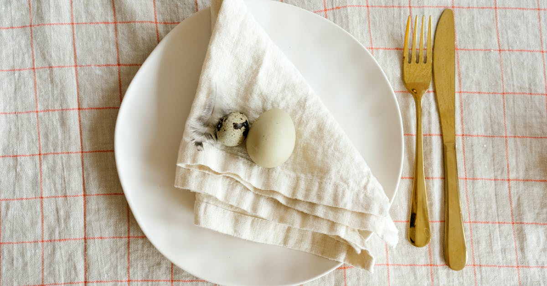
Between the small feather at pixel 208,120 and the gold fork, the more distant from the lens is the gold fork.
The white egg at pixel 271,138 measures 1.5 inches across.
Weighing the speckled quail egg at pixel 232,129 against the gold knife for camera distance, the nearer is the speckled quail egg.
